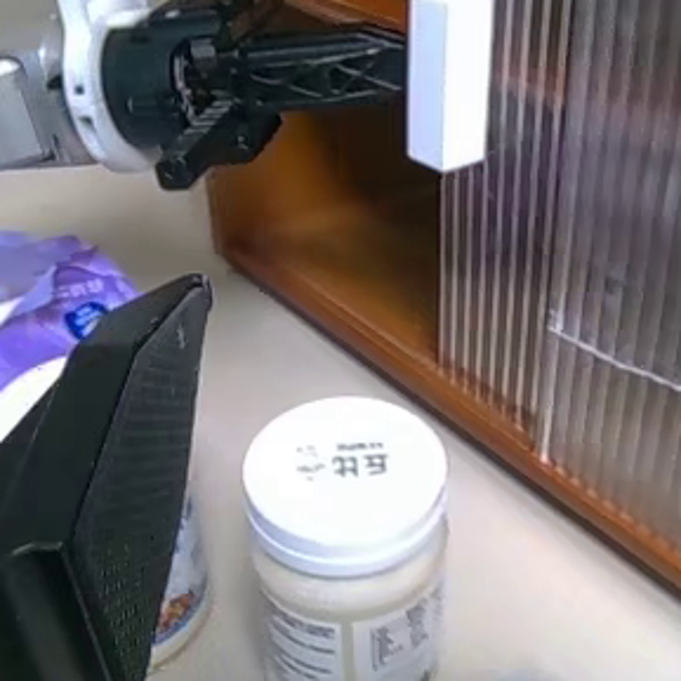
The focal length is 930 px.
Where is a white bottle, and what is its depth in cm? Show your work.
Pixel: (345, 477)
Edge pixels: (253, 553), (444, 553)
Size in the image = 444 − 253 = 191 px
Actual size ≈ 4.5 cm
Depth = focal length × actual size ÷ size in the image = 930 × 4.5 ÷ 191 = 21.9 cm
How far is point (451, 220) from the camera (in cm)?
30.7
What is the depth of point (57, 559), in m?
0.068
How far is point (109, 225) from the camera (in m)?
0.485
